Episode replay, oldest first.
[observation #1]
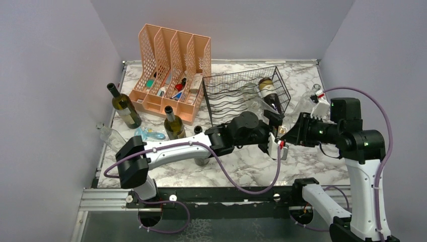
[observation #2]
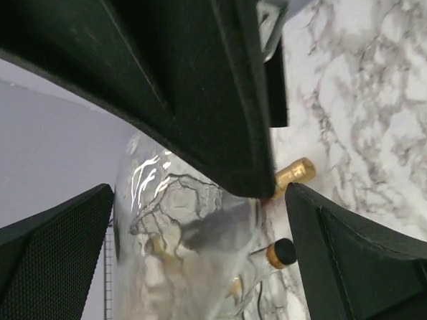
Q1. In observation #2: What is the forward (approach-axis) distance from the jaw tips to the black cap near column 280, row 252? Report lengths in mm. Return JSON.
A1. {"value_mm": 50}

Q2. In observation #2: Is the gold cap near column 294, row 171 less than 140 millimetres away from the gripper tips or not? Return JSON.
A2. {"value": false}

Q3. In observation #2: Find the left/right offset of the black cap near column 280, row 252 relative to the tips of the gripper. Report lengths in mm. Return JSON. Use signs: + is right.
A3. {"right_mm": 79}

